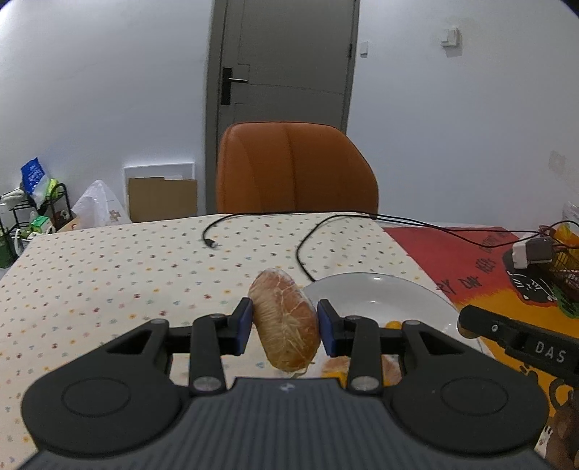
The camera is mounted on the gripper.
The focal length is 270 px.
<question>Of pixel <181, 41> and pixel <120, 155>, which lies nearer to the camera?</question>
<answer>pixel <181, 41></answer>
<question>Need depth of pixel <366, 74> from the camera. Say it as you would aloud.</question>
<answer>one hundred twenty-nine centimetres</answer>
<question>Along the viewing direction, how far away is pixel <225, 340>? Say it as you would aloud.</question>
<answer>ten centimetres</answer>
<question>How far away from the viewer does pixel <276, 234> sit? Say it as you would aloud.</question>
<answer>forty-four centimetres</answer>
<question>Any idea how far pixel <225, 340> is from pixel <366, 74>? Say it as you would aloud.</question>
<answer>one hundred sixty-three centimetres</answer>
